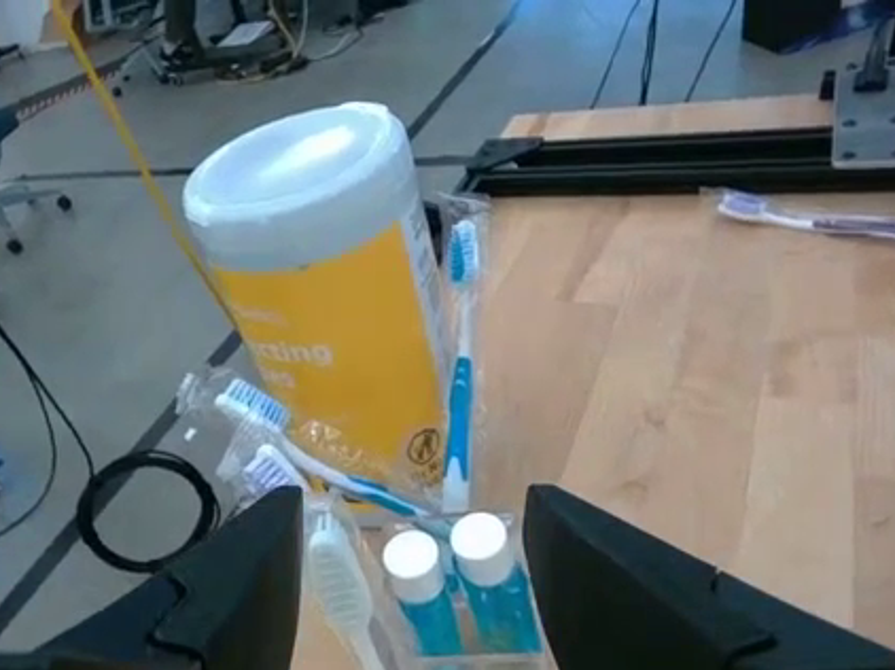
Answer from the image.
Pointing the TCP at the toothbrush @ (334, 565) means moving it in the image down.
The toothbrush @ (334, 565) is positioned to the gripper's left.
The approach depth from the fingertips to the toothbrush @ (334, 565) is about fifty-three millimetres.
